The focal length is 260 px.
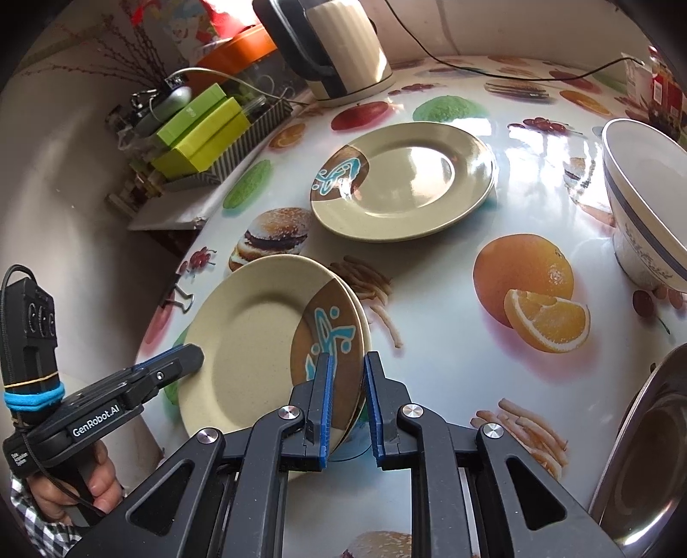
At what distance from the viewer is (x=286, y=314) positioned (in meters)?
0.162

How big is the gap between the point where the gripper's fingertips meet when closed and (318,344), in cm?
2.1

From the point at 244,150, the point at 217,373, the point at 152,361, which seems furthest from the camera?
the point at 244,150

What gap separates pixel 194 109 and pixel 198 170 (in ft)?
0.412

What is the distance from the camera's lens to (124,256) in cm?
75.1

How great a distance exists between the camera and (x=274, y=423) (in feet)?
0.238

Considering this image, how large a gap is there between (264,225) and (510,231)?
0.221 meters

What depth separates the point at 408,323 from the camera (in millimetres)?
146

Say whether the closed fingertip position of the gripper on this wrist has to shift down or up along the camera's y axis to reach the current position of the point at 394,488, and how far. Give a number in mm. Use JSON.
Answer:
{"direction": "down", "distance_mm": 64}

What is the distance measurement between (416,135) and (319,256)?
145 mm

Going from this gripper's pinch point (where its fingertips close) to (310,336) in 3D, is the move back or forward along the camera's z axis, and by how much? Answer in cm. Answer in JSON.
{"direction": "forward", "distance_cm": 1.9}

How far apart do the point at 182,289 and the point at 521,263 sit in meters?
0.333

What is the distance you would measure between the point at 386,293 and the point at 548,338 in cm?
10.1

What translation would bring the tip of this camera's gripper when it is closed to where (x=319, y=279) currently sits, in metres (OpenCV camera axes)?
(-0.015, -0.043, 0.023)

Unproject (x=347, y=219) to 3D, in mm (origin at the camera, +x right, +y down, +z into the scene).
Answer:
(3, -51, 182)

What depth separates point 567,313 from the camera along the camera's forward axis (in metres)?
0.106

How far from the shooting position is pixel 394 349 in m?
0.143

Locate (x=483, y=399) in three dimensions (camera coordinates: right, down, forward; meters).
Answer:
(0.070, 0.053, 0.110)

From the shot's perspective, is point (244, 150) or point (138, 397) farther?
point (244, 150)

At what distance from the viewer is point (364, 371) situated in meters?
0.114

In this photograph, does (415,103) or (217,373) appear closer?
(217,373)

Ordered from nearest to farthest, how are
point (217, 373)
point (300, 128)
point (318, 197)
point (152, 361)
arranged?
point (152, 361) < point (217, 373) < point (318, 197) < point (300, 128)

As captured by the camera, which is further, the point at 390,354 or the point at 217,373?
the point at 217,373

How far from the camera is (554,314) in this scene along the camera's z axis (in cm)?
11.0

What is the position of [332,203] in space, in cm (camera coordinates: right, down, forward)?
(-0.8, -6.9, 19.9)

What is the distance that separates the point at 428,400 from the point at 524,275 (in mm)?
89

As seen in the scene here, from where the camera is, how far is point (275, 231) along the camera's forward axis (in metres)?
0.241
